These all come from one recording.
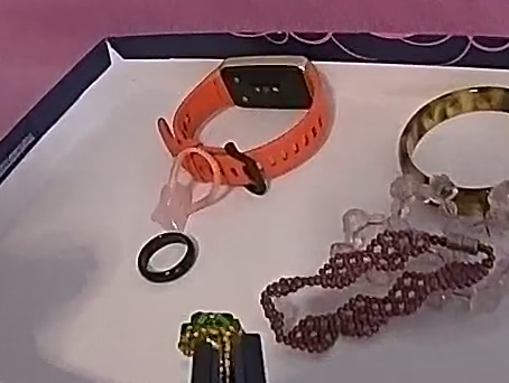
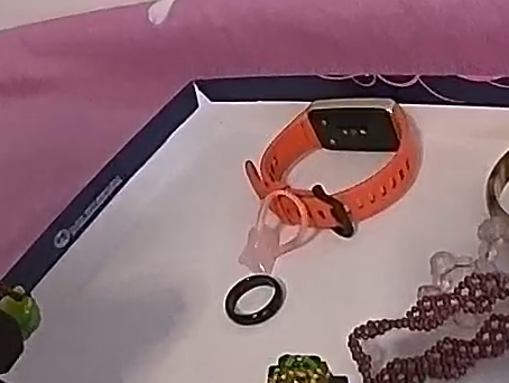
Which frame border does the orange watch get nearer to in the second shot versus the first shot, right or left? right
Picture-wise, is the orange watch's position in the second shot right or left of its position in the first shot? right
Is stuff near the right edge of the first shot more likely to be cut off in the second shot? yes
